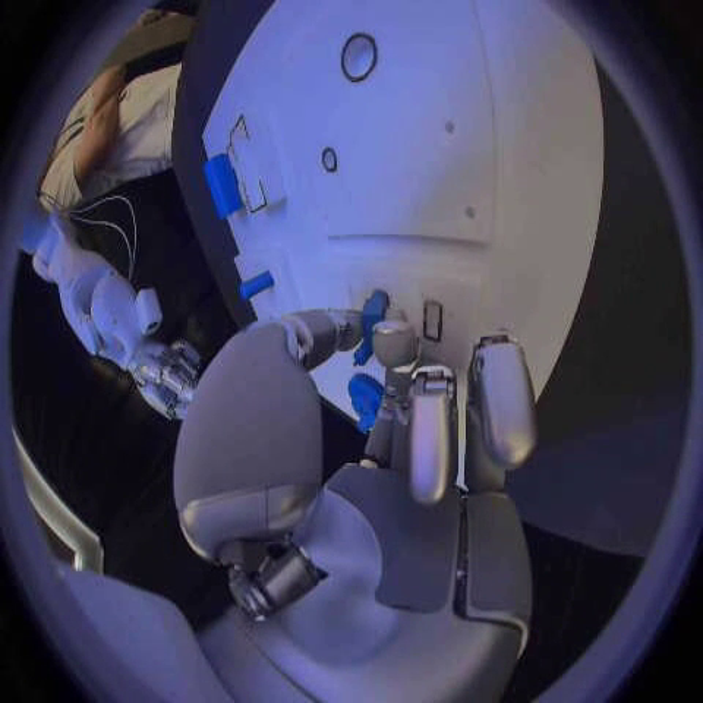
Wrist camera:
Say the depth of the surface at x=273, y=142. Approximately 11.7 centimeters
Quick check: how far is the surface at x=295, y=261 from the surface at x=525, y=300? Approximately 18.1 centimeters
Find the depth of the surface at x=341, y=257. Approximately 13.7 centimeters
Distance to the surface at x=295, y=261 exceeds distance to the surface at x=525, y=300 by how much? Approximately 10.7 centimeters
